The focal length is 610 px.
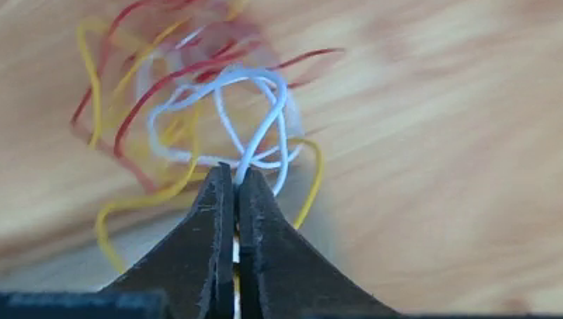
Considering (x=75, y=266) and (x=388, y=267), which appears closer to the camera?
(x=75, y=266)

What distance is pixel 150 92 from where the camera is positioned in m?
0.28

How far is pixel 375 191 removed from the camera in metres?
0.32

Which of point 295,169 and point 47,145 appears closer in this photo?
point 47,145

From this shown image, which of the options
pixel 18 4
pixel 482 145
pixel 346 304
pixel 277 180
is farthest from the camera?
pixel 482 145

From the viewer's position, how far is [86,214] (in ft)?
0.94

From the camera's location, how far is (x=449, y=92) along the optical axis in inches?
12.46

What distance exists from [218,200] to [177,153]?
0.18 m

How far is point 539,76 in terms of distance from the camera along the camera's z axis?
326 mm

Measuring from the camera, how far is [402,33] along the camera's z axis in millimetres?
304

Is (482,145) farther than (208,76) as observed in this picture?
Yes

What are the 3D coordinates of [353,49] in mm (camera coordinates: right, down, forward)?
(35, -54, 300)

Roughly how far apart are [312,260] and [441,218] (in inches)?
9.86

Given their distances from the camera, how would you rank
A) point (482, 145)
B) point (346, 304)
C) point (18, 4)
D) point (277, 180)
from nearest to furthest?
point (346, 304), point (18, 4), point (277, 180), point (482, 145)

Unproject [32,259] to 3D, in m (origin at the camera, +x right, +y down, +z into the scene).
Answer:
(-0.115, 0.046, 0.278)

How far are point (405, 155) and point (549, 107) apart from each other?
0.278 ft

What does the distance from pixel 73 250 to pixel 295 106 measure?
0.410 ft

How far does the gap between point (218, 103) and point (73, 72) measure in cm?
6.9

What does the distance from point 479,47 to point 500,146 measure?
5.5 cm

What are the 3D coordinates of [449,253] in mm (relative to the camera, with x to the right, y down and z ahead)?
(89, 50, 335)

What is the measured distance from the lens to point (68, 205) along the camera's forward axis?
28.4 cm

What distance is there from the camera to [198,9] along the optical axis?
279mm

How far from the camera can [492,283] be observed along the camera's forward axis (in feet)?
1.13
